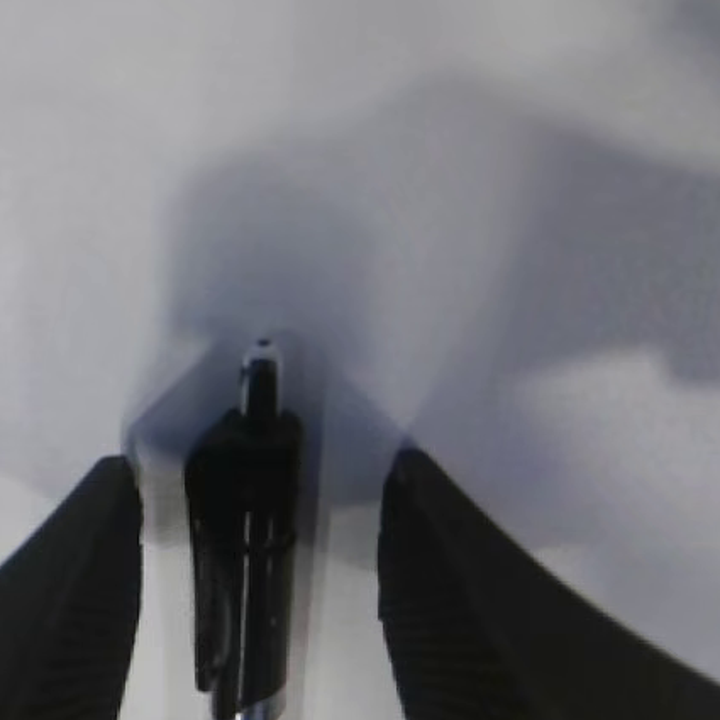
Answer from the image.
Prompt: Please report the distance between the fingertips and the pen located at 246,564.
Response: Around 0.012 meters to the pen located at 246,564.

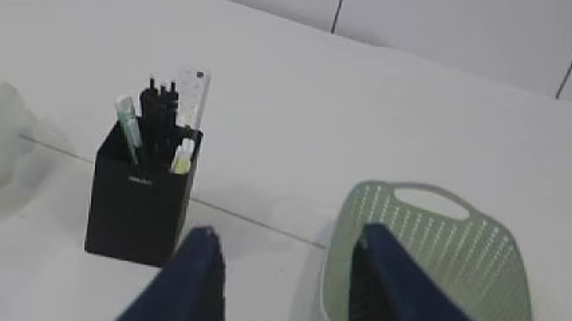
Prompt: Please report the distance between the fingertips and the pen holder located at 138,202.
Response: Around 0.439 meters to the pen holder located at 138,202.

